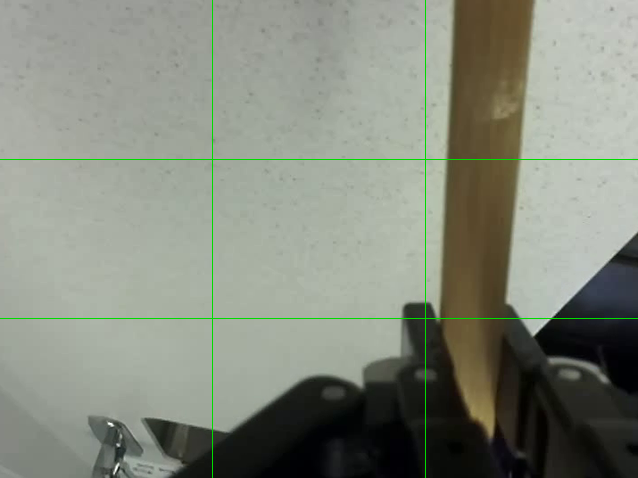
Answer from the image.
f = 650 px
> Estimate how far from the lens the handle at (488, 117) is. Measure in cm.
Approx. 12.1 centimetres.
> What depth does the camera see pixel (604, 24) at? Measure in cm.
Approx. 25.0 centimetres.
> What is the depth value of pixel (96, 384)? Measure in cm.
Approx. 82.7 centimetres.
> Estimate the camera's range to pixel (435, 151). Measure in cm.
Approx. 33.2 centimetres.
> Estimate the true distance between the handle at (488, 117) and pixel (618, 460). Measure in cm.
Approx. 6.3 centimetres.
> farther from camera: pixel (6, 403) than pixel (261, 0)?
Yep.
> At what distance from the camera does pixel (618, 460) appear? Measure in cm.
Approx. 9.3 centimetres.
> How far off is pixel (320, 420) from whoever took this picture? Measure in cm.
Approx. 11.0 centimetres.
